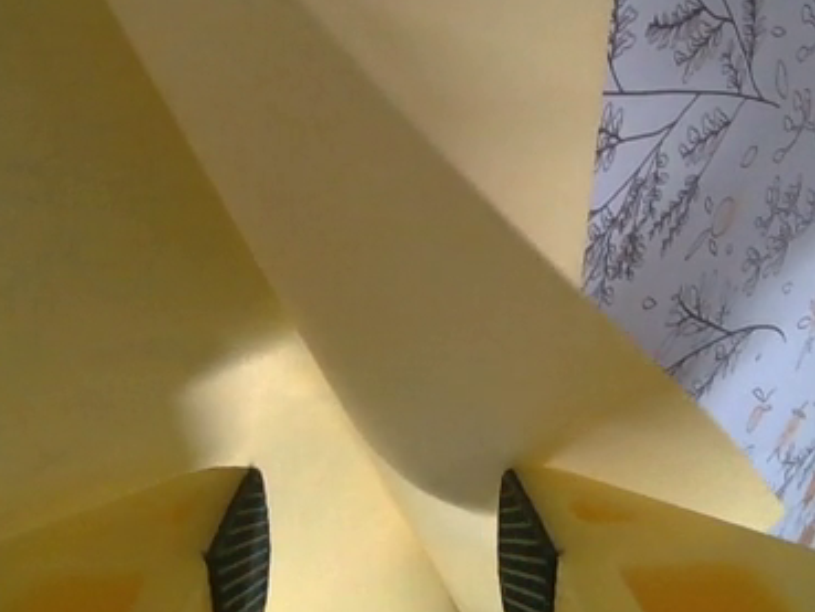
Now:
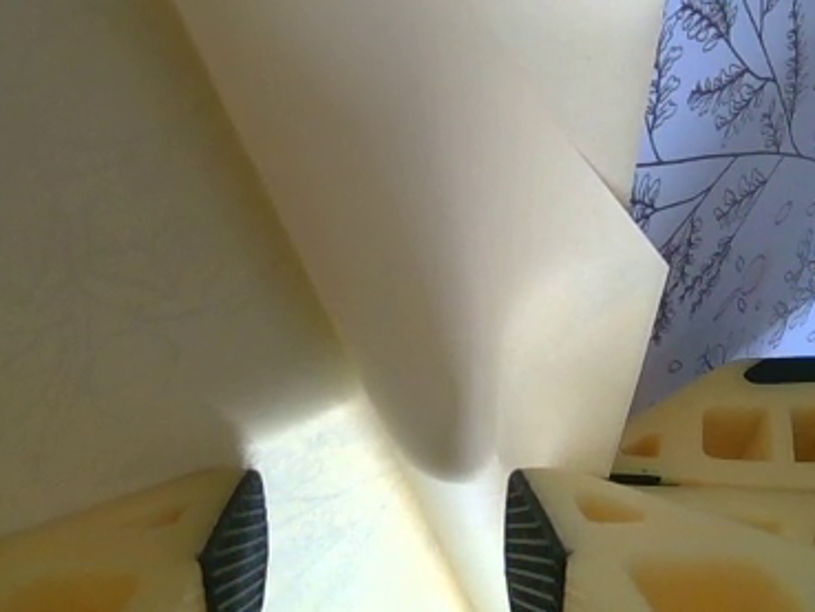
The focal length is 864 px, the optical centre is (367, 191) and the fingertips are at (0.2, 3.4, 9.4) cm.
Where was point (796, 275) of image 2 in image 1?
[766, 221]
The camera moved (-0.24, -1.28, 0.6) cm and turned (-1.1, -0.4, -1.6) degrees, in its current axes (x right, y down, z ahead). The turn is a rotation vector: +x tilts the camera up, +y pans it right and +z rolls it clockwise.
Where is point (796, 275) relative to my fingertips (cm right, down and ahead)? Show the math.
Same point in image 1: (766, 221)
Lens distortion: small
Without the rotation = (766, 221) rotated by (1.1, 0.4, 1.6) degrees = (772, 216)
Parallax in y = 216 − 275 = -59 px
Pixels from centre = 216 − 191 = 25 px
Depth = (focal length × move down − pixels from centre × move ahead) ÷ parallax = (864 × (-1.28) − 25 × 0.6) ÷ (-59) = (-1105.92 − 15) ÷ (-59) = -1120.92 ÷ (-59) = 19.0 cm
Right of the camera = (x − centre x) × depth ÷ focal length = (796 − 367) × 19.0 ÷ 864 = 9.4 cm
Down from the camera = (y − centre y) × depth ÷ focal length = (275 − 191) × 19.0 ÷ 864 = 1.8 cm
From the fingertips = (right, down, depth) − fingertips = (9.4, 1.8, 19.0) − (0.2, 3.4, 9.4) = (9.2, -1.6, 9.6) cm
If I closed now, would that point be between the fingertips? no
